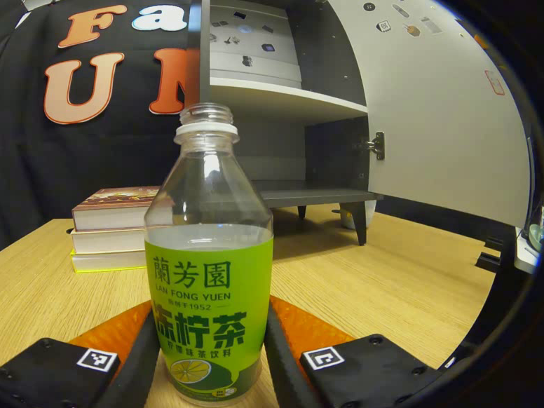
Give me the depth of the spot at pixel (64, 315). 14.9 cm
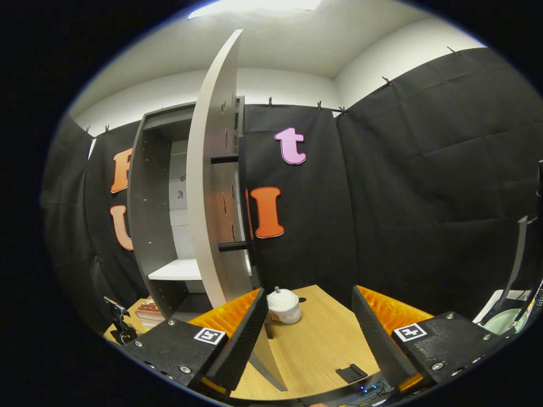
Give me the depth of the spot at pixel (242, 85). 169.5 cm
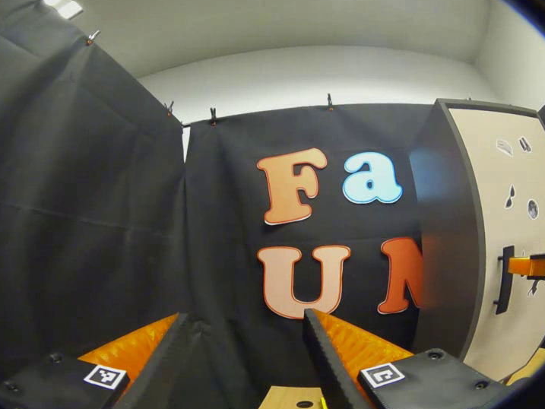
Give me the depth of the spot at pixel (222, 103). 175.3 cm
